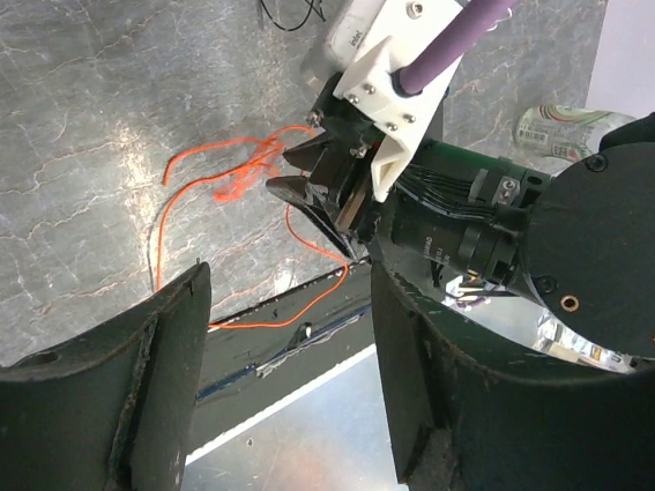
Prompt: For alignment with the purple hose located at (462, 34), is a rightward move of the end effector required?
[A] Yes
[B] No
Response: A

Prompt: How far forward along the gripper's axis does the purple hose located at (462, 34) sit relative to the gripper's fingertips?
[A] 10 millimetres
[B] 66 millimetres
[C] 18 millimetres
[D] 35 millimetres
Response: D

